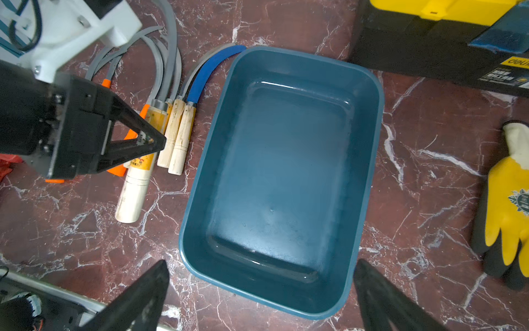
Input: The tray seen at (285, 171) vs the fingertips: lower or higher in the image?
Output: The tray seen at (285, 171) is higher in the image.
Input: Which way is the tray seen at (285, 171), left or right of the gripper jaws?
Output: That's right.
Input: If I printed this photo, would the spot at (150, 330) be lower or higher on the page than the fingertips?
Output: In the photo, the spot at (150, 330) appears lower than the fingertips.
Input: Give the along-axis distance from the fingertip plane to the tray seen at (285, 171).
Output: Approx. 23.9 cm.
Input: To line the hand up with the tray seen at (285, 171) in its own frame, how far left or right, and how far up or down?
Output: It's 4.6 cm right and 7.9 cm down in the gripper's frame.
